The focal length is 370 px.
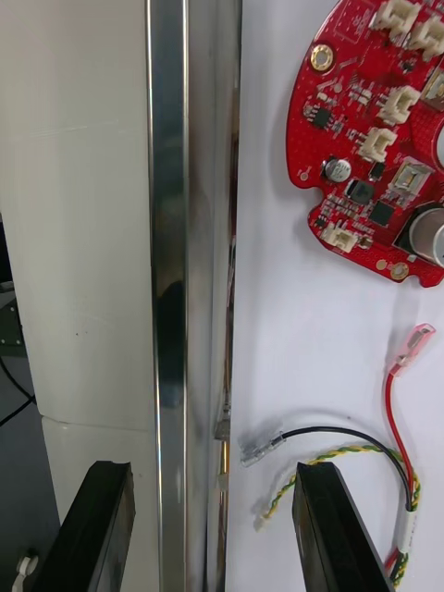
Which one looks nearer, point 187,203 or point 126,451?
point 187,203

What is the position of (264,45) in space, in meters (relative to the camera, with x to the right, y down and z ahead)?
(0.015, -0.075, 0.109)

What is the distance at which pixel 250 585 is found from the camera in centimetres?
18.1

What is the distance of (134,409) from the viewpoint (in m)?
0.16

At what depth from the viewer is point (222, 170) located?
4.44 inches

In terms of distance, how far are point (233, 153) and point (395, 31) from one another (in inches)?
2.04

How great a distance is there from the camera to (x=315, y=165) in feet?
0.35

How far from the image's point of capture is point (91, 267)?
0.14 metres

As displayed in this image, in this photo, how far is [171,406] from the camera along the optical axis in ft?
0.39

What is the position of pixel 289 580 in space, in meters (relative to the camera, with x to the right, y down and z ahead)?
(0.037, 0.140, 0.177)

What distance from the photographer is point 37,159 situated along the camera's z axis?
13.2 cm

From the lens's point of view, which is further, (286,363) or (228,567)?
(228,567)

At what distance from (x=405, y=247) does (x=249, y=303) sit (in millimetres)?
55

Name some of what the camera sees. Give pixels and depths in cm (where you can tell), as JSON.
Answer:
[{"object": "black cable", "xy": [324, 429]}, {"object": "circuit board", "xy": [388, 140], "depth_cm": 9.9}]

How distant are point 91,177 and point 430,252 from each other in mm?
113

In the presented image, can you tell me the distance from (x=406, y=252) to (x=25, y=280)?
0.14 metres

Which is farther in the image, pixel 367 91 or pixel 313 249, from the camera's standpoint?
pixel 313 249

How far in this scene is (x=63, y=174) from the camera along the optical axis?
5.18 inches
